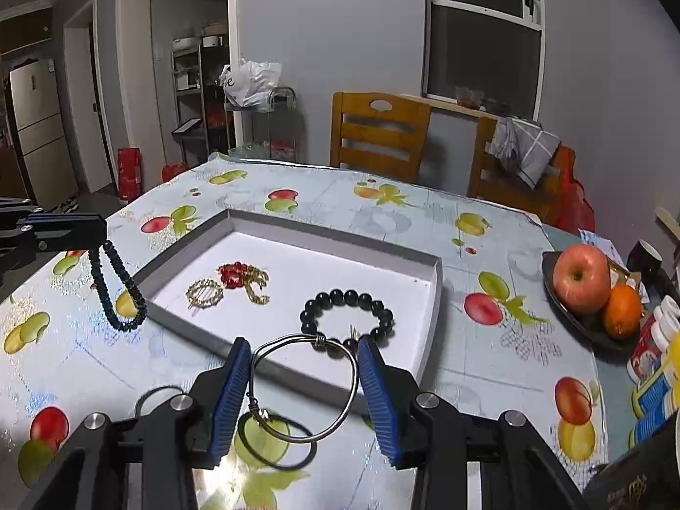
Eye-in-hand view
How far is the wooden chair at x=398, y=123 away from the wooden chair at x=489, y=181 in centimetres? 44.7
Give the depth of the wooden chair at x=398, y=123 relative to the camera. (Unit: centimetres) 111.1
